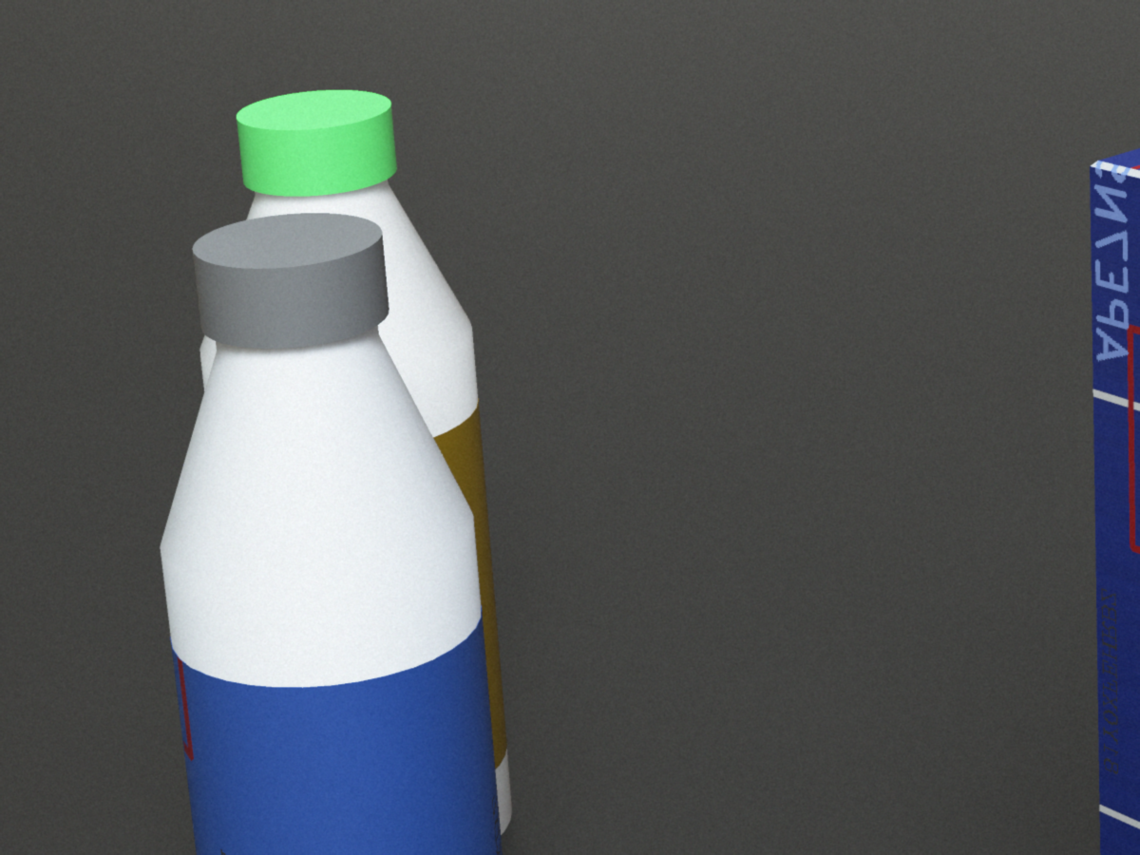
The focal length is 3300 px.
the surface at (x=270, y=416) camera range:
515 mm.
the surface at (x=1124, y=767) vs the surface at (x=927, y=136) farther:
The surface at (x=927, y=136).
the bottle at (x=322, y=570) range from camera:
514 mm.
camera-to-surface at (x=510, y=601) distance:
796 mm.
measured depth of the surface at (x=170, y=683):
764 mm.
camera range to the surface at (x=406, y=487):
520 mm.
the surface at (x=57, y=309) depth:
1045 mm.
Euclidean the surface at (x=170, y=683)–the bottle at (x=322, y=570):
259 mm.
